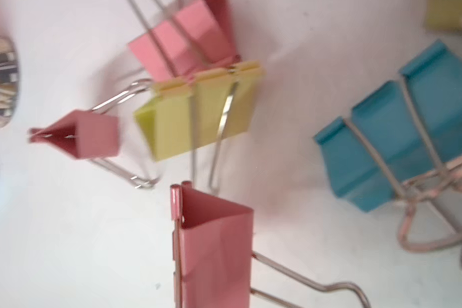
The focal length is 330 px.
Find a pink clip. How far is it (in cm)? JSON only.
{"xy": [85, 136], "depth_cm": 18.7}
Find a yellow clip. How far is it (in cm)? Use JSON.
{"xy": [162, 117], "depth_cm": 13.1}
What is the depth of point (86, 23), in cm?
23.8
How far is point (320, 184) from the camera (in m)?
0.141
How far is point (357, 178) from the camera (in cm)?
11.3
